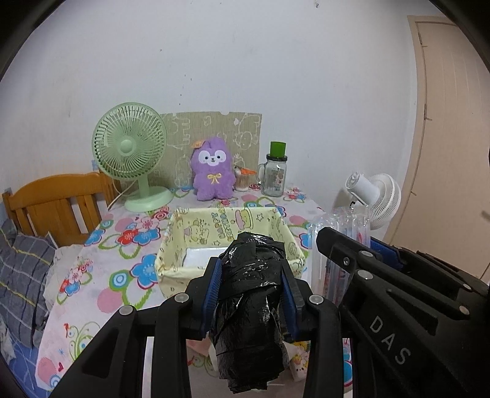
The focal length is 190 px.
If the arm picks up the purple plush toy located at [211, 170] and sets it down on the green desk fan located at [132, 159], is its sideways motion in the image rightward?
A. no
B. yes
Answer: A
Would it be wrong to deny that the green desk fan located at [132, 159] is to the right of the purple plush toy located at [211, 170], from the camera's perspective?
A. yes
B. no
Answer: B
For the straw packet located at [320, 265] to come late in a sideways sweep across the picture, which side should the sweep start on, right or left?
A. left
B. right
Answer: A
